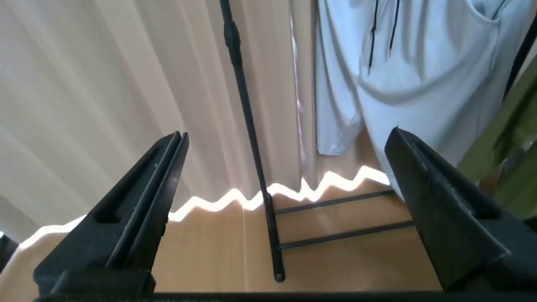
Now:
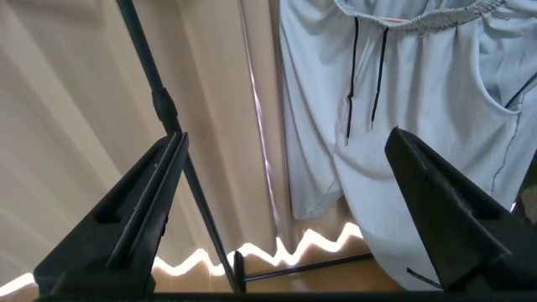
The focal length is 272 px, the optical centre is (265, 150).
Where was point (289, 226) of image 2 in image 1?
[313, 164]
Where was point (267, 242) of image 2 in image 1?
[293, 180]
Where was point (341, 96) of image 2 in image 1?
[365, 31]
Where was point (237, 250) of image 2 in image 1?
[267, 190]
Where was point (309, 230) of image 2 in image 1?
[329, 171]
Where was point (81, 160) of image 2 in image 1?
[147, 99]
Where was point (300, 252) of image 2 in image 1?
[321, 190]
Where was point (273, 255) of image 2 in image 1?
[298, 192]
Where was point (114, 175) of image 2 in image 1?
[173, 112]
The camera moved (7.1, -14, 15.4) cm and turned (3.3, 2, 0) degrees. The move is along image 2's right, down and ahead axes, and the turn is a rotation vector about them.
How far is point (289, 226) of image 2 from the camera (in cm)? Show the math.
In image 1: (313, 164)
Lens distortion: small
With the camera's turn undone = (313, 164) rotated by (-3.3, -2, 0) degrees = (303, 180)
Disparity in y = 180 - 226 = -46 px
Pixels from centre = 180 - 150 = 30 px
Depth = (focal length · move down - pixels from centre · move ahead) / disparity = (272 · (-14) - 30 · 15.4) / (-46) = (-3808 - 462) / (-46) = -4270 / (-46) = 92.8 cm
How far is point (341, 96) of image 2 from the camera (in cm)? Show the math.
In image 1: (365, 31)
Lens distortion: small
With the camera's turn undone = (365, 31) rotated by (-3.3, -2, 0) degrees = (352, 51)
Disparity in y = 51 - 96 = -45 px
Pixels from centre = 51 - 150 = -99 px
Depth = (focal length · move down - pixels from centre · move ahead) / disparity = (272 · (-14) - (-99) · 15.4) / (-45) = (-3808 - (-1524.6)) / (-45) = -2283.4 / (-45) = 50.7 cm
